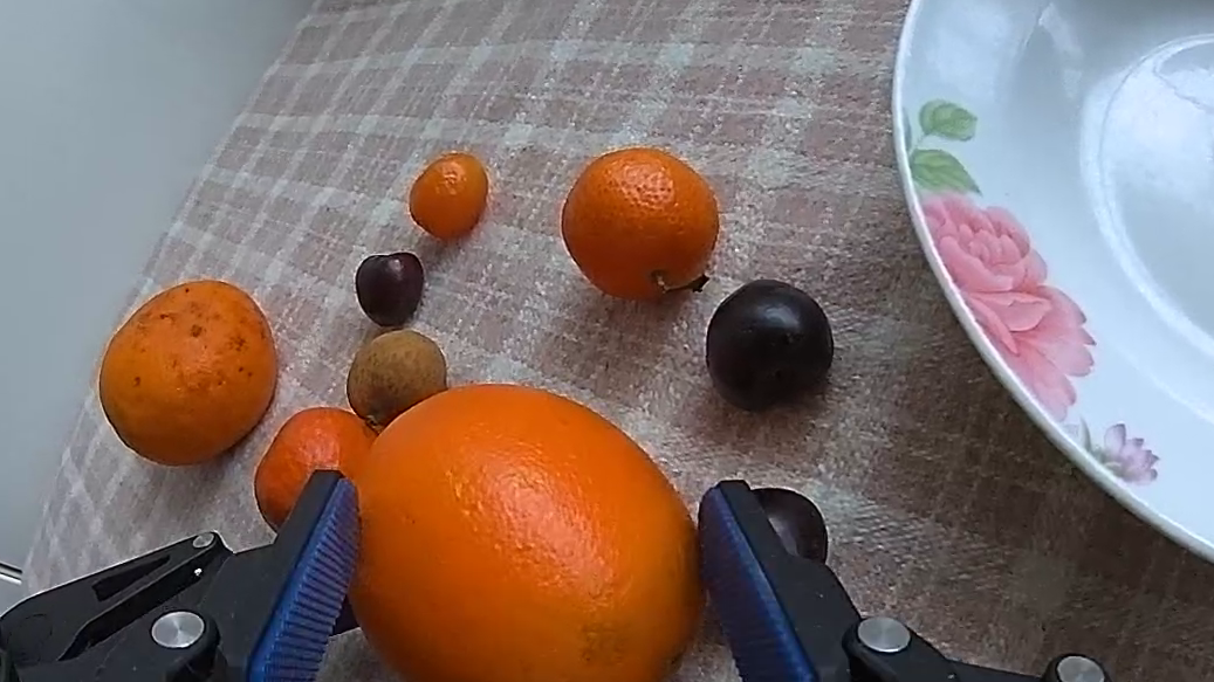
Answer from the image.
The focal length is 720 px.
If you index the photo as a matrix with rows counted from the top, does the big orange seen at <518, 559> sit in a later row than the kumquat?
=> yes
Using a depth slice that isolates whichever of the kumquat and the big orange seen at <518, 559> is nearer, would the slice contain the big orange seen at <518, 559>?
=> yes
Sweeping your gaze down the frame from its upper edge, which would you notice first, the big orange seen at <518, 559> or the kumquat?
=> the kumquat
